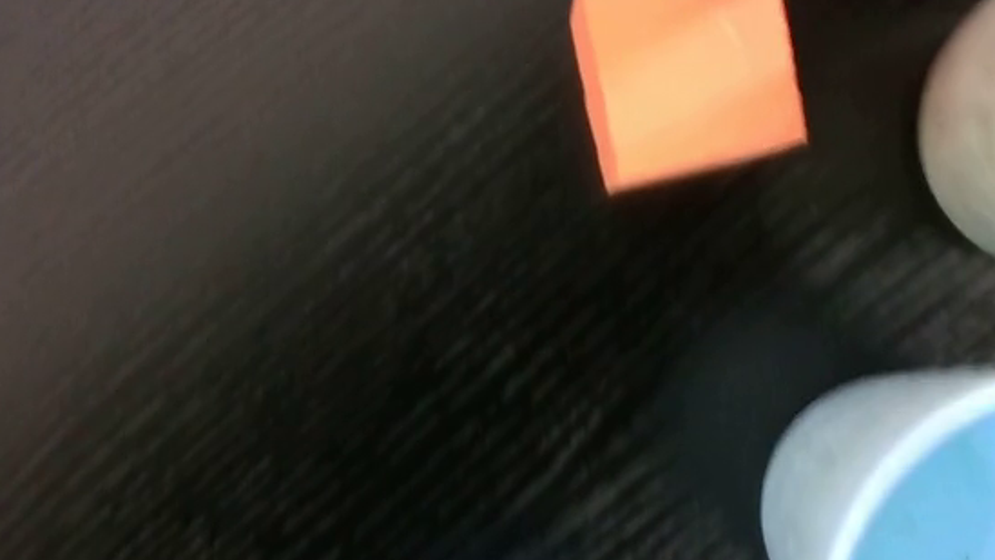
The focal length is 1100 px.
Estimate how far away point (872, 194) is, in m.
0.257
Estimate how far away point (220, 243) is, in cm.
25.2
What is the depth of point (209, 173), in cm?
25.1
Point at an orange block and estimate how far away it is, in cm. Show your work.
Position in the image: (687, 57)
Edge pixels: (584, 86), (791, 47)
Apparent size = √((791 - 584)² + (86 - 47)²) = 211 px
Real size ≈ 4.5 cm
Depth = focal length · real size / apparent size = 1100 · 4.5 / 211 = 23.5 cm
